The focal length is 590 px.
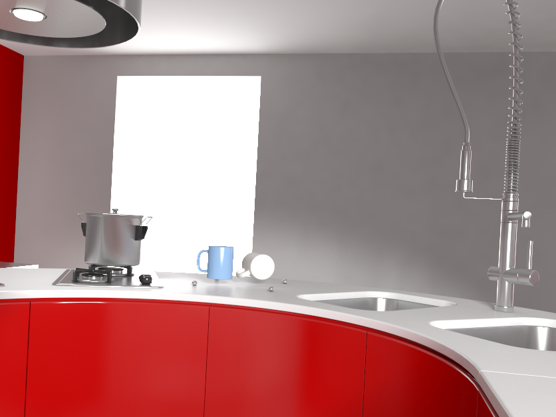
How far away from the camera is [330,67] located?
17.2 feet

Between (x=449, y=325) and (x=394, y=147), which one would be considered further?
(x=394, y=147)

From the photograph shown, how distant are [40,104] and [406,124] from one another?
3.49 metres

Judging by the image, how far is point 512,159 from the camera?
1.57 metres

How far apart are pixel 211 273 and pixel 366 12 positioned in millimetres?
3011

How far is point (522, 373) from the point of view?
2.85 ft

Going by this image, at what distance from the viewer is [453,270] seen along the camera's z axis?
5.01m

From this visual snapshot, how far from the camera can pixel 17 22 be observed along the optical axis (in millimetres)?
1807

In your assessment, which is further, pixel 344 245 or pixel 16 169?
pixel 16 169

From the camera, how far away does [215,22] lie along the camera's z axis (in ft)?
15.0

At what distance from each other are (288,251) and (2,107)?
9.84 ft

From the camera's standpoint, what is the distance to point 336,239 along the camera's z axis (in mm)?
5190

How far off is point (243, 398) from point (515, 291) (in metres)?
3.97

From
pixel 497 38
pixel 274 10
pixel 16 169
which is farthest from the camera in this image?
pixel 16 169

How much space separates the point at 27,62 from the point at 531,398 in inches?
236

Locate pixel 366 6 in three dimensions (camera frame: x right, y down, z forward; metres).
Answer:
(0.61, -1.39, 4.13)

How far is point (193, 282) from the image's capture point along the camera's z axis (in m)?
1.76

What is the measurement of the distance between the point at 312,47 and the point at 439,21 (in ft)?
3.79

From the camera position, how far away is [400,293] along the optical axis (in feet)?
6.10

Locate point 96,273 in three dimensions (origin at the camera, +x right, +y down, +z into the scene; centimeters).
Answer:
(-54, 19, 172)

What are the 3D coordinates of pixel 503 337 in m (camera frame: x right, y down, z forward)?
(0.54, 0.31, 1.43)

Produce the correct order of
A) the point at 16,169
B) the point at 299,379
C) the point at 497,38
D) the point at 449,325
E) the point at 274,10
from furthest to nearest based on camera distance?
1. the point at 16,169
2. the point at 497,38
3. the point at 274,10
4. the point at 299,379
5. the point at 449,325

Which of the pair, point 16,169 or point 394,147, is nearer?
point 394,147
